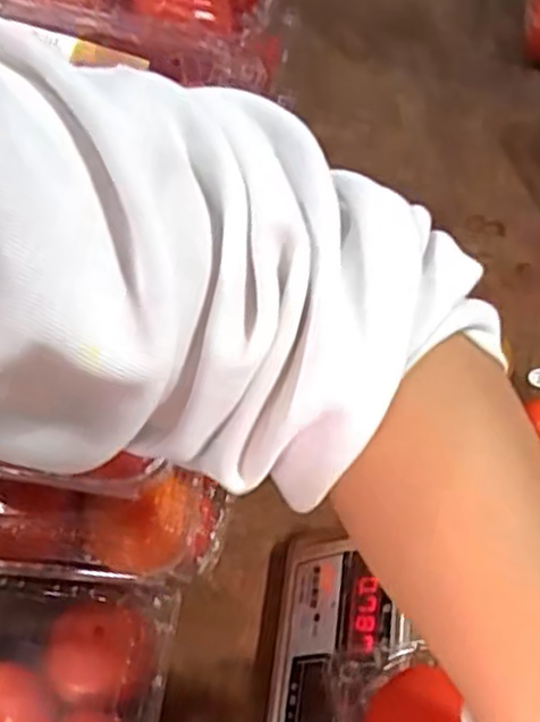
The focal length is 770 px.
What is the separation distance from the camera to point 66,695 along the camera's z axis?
18.09 inches

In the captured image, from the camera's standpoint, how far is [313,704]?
450 mm

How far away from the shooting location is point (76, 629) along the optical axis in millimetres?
461

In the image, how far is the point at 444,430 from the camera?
8.02 inches

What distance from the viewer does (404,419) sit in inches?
7.97

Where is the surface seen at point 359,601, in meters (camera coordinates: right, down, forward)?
(0.057, 0.153, 0.468)

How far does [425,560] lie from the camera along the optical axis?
8.30 inches

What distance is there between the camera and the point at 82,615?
0.46 m

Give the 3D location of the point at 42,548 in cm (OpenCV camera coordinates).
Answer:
(-12.7, 10.8, 43.1)

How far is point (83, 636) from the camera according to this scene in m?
0.46

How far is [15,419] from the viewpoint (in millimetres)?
197

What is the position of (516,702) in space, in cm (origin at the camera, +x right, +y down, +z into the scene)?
(7.4, 10.3, 21.6)
